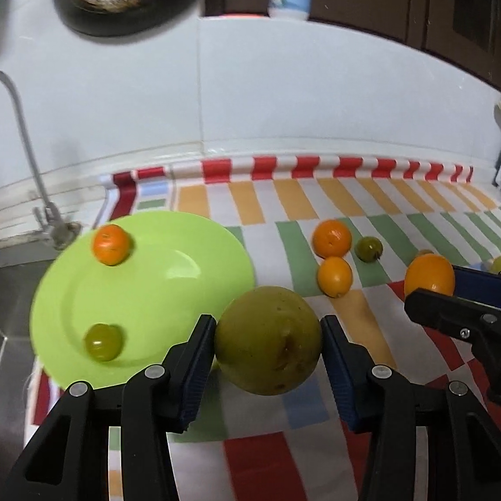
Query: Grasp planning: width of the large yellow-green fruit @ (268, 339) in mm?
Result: 44mm.
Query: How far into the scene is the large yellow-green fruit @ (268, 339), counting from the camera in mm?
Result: 95mm.
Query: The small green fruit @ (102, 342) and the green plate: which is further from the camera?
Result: The green plate.
